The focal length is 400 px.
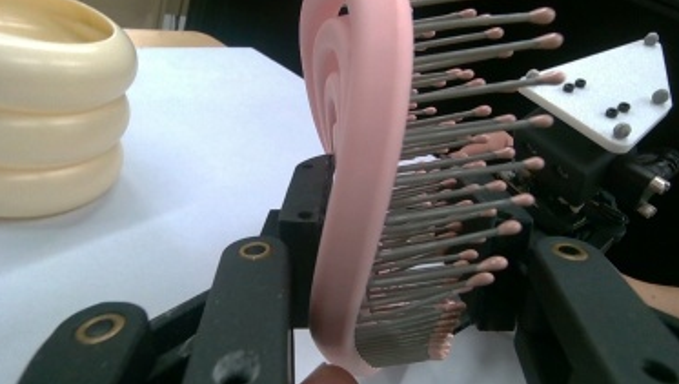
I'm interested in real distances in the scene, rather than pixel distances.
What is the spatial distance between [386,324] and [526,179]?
0.454 ft

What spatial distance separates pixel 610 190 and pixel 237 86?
41.2cm

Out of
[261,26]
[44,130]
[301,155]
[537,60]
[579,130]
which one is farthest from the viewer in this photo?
[261,26]

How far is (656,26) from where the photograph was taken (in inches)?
34.77

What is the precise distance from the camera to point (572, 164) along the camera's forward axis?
15.9cm

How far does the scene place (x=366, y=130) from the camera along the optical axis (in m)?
0.060

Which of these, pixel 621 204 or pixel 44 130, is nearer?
pixel 621 204

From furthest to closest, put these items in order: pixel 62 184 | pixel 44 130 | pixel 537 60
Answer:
pixel 537 60 → pixel 62 184 → pixel 44 130

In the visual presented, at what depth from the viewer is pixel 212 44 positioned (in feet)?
1.999

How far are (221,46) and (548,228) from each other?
55.7 centimetres

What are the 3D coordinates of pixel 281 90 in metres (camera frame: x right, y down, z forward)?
(-0.076, -0.134, 0.519)

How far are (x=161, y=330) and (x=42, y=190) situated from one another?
7.52 inches

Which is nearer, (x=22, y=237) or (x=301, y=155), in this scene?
(x=22, y=237)

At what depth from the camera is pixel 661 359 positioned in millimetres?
49

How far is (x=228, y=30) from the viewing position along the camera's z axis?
1.431 metres

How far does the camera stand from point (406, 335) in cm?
9.2

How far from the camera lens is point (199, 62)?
1.602ft

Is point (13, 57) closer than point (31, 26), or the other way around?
point (13, 57)

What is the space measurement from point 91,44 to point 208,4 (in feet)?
4.674

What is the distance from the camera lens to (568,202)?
176 mm

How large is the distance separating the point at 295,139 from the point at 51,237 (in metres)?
0.250

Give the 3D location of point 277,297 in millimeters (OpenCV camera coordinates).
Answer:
(-10, 17, 63)

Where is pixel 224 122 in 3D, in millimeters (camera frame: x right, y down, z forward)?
(-114, -69, 395)
